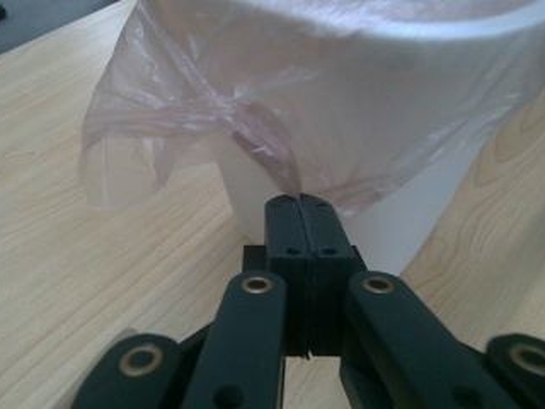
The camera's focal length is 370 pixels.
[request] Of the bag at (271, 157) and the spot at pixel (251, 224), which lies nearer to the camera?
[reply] bag at (271, 157)
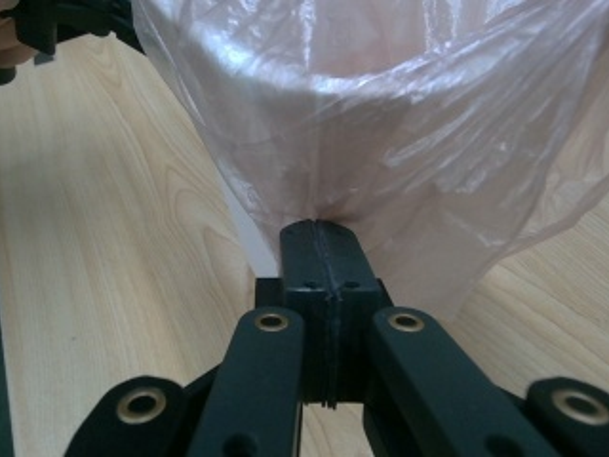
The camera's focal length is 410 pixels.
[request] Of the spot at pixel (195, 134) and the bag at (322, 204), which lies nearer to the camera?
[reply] bag at (322, 204)
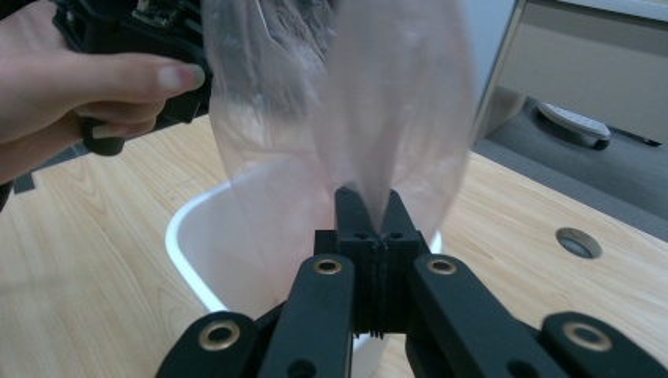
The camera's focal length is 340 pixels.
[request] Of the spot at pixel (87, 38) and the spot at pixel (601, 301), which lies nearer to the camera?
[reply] spot at pixel (87, 38)
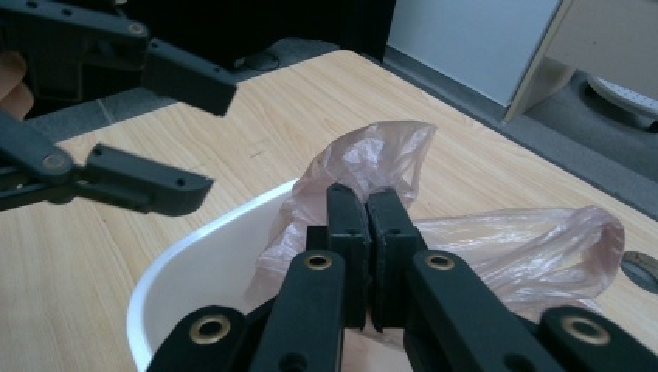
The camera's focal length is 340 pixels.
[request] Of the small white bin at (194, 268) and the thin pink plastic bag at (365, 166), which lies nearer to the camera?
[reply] thin pink plastic bag
